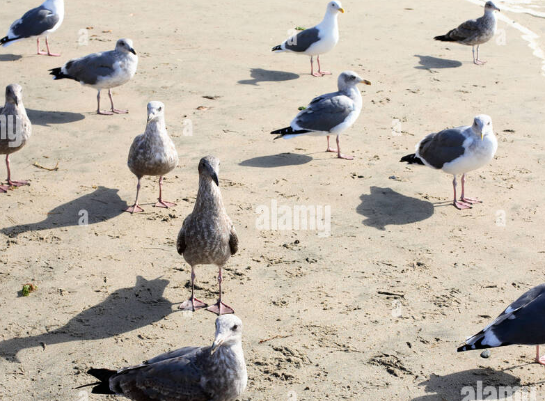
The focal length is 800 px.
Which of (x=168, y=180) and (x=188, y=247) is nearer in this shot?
(x=188, y=247)

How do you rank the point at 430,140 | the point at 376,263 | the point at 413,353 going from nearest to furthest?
the point at 413,353
the point at 376,263
the point at 430,140

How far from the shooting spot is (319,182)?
10931mm

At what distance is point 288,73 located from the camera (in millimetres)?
15162

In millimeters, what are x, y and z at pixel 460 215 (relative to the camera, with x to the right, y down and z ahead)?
(2375, 189, 10083)

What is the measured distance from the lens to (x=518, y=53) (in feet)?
54.3

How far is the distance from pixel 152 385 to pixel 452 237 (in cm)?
481

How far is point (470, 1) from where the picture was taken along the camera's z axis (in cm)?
2027

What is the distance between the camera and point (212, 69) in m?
14.7

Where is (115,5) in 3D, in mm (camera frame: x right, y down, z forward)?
(-3450, -4274, 18027)

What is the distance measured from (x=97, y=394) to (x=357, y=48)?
1118 cm

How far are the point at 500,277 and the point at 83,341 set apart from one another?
4.44 metres

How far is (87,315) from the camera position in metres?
7.84

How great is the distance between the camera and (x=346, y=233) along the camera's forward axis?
954cm

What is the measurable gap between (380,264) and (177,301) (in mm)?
2296

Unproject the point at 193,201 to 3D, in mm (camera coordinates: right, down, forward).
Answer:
(-1008, 17, 10346)

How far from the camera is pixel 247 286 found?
8.49 meters

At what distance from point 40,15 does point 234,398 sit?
1121 centimetres

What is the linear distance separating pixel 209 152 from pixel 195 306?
397 centimetres

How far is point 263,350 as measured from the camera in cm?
737

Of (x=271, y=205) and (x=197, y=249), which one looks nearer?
(x=197, y=249)

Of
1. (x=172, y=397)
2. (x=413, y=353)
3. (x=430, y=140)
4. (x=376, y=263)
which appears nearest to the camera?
(x=172, y=397)

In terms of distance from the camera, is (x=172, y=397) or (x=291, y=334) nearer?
(x=172, y=397)
